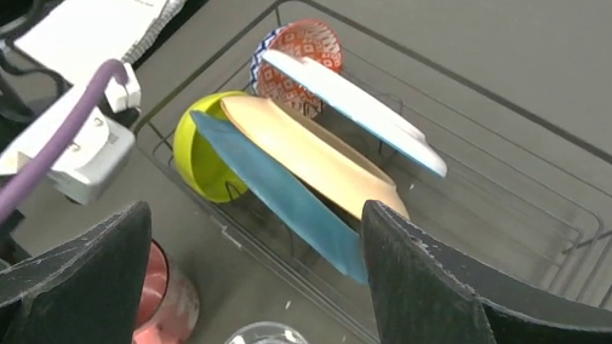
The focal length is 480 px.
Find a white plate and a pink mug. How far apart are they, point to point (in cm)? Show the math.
White plate: at (358, 104), depth ≈ 36.1 cm
Pink mug: at (169, 308), depth ≈ 38.5 cm
Difference in the image plane ≈ 22.1 cm
Depth difference = 38.5 - 36.1 = 2.4 cm
Distance = sqrt(difference in the image plane^2 + depth difference^2) = sqrt(22.1^2 + 2.4^2) = 22.2 cm
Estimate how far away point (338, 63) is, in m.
0.543
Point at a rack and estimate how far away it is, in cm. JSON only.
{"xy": [532, 201], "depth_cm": 50.0}
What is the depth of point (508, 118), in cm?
55.4
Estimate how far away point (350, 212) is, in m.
0.337
